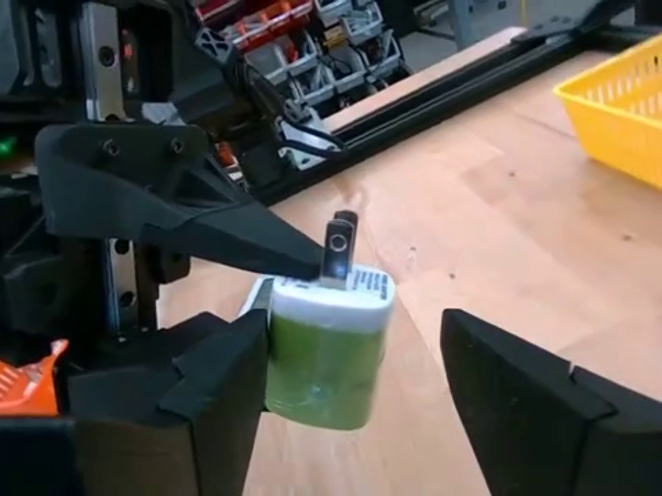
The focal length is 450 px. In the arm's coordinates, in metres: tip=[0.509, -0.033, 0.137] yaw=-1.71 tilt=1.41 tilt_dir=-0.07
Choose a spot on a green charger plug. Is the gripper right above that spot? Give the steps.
Green charger plug: pixel (326, 346)
Spot straight below the gripper: (356, 324)
Gap right in the image ≈ -0.008 m
Gap up in the image ≈ -0.004 m
Image right, in the arm's axes = (cos(yaw), sin(yaw)) = (cos(-1.71), sin(-1.71)) = (-0.139, -0.990)
Image up, in the arm's axes = (-sin(yaw), cos(yaw)) = (0.990, -0.139)
Move = gap right × image right + gap up × image up = -0.008 × (-0.139, -0.990) + (-0.004) × (0.990, -0.139) = (-0.003, 0.008) m
Goal = tip + move = (0.509, -0.033) + (-0.003, 0.008) = (0.506, -0.025) m
Length of the move = √((-0.003)² + 0.008²) = 0.009 m
Lined up (within 0.02 m)? 0.009 < 0.02, so yes
